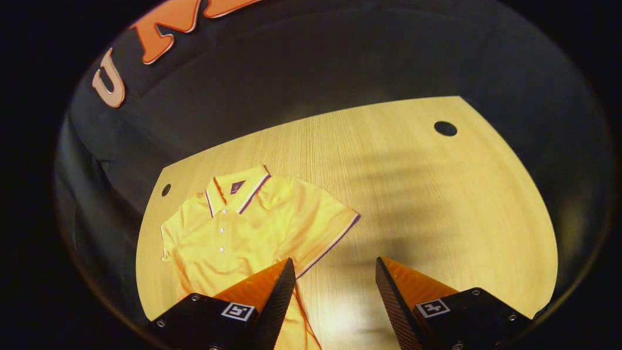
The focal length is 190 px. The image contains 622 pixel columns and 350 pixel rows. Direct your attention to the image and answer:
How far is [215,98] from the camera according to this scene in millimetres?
369

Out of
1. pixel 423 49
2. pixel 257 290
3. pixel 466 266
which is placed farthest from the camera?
pixel 423 49

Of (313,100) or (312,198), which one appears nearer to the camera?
(312,198)

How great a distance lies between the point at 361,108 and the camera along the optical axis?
43.1cm

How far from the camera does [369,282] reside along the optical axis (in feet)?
0.660

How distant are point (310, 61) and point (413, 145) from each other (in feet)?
0.897

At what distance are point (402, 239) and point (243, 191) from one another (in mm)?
298

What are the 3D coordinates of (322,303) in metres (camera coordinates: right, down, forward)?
(0.010, 0.196, 0.199)

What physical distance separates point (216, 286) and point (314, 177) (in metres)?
0.292

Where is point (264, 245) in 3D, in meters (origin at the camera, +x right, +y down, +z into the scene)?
(-0.074, 0.123, 0.271)

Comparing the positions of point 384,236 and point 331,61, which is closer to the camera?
point 384,236

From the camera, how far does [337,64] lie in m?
0.312

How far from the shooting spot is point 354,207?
279 millimetres

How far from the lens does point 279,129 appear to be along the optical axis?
47.1 cm

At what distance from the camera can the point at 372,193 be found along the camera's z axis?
284mm

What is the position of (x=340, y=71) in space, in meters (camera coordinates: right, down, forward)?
(0.054, -0.240, 0.329)

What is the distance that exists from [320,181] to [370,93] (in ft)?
0.857

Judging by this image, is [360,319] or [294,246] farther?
[294,246]

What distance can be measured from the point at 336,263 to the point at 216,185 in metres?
0.314

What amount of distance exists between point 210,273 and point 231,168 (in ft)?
0.901

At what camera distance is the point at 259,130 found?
485 millimetres

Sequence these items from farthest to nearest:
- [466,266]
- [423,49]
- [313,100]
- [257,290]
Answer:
[313,100], [423,49], [466,266], [257,290]

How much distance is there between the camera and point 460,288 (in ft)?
0.475
